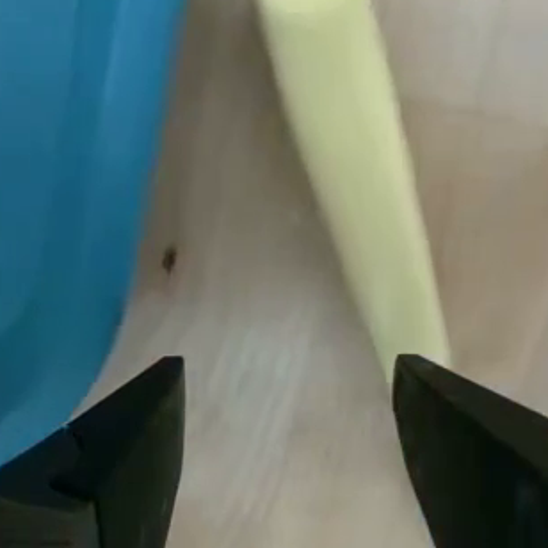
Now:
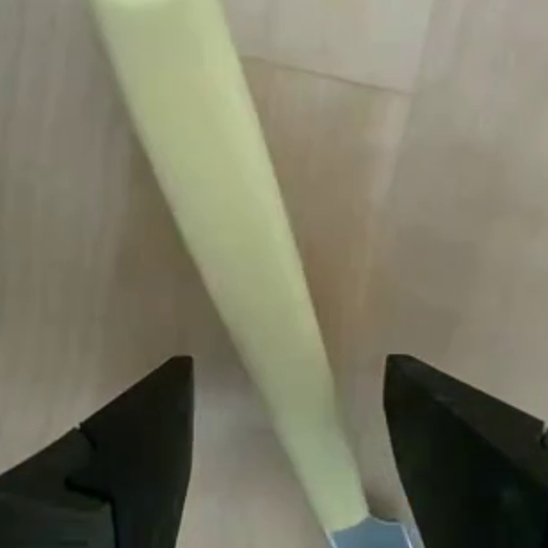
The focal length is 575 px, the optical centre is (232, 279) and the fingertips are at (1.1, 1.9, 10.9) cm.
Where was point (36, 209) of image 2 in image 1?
[265, 235]
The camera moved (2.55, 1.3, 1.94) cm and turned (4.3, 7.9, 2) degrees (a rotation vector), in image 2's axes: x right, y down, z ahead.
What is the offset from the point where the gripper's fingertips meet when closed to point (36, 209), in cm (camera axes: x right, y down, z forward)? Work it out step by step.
Match in image 1: (265, 235)
Lens distortion: small
With the camera's turn undone = (265, 235) rotated by (-4.3, -7.9, -2) degrees = (185, 279)
Disparity in x = 185 − 36 = 149 px
Pixels from centre = 185 − 232 = -47 px
Depth = (focal length × move right − pixels from centre × move ahead) ÷ disparity = (575 × 2.55 − (-47) × 1.94) ÷ 149 = (1466.25 − (-91.18)) ÷ 149 = 1557.43 ÷ 149 = 10.5 cm
Right of the camera = (x − centre x) × depth ÷ focal length = (36 − 232) × 10.5 ÷ 575 = -3.6 cm
Down from the camera = (y − centre y) × depth ÷ focal length = (209 − 279) × 10.5 ÷ 575 = -1.3 cm
Offset = (right, down, depth) − fingertips = (-3.6, -1.3, 10.5) − (1.1, 1.9, 10.9) = (-4.7, -3.2, -0.4) cm
Would the fingertips close on that exact spot? no
